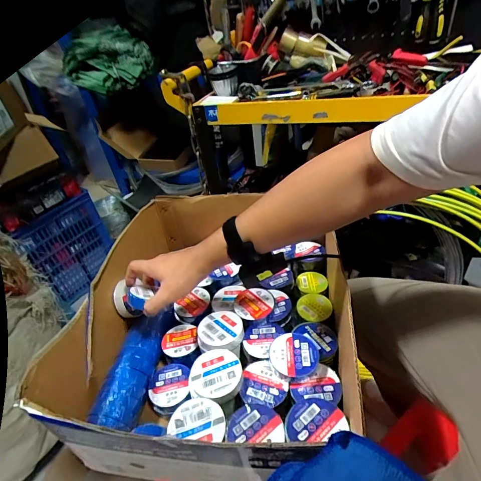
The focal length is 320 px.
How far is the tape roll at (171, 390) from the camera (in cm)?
48.2
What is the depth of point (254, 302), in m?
0.517
